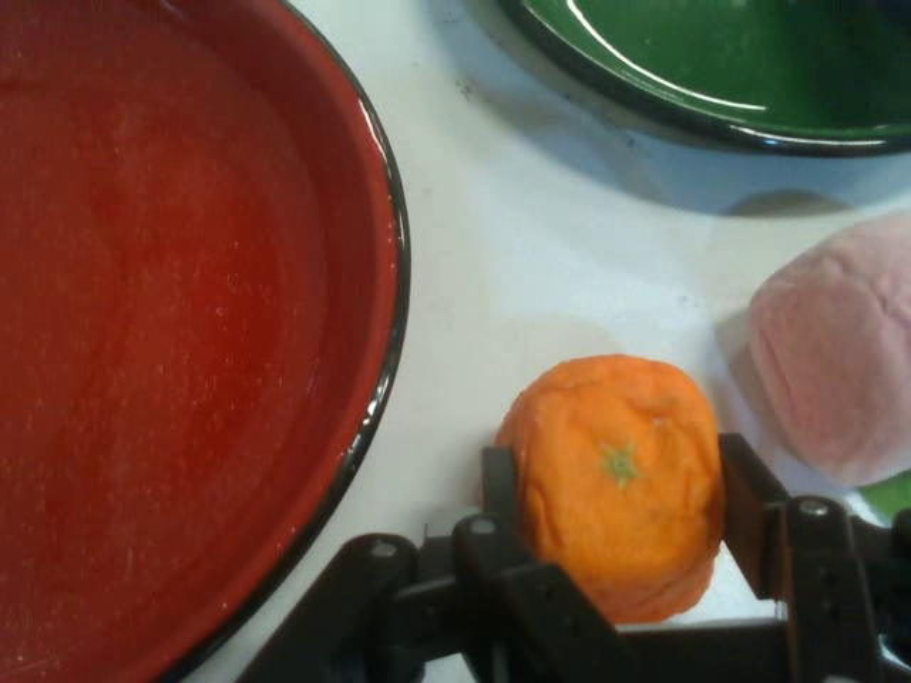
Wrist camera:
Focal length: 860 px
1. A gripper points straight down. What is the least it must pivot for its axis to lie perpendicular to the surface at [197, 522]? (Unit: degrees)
4
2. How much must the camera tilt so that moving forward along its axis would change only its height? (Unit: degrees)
21
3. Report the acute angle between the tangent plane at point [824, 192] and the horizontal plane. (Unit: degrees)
0
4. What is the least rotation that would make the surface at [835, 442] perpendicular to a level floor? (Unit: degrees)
16
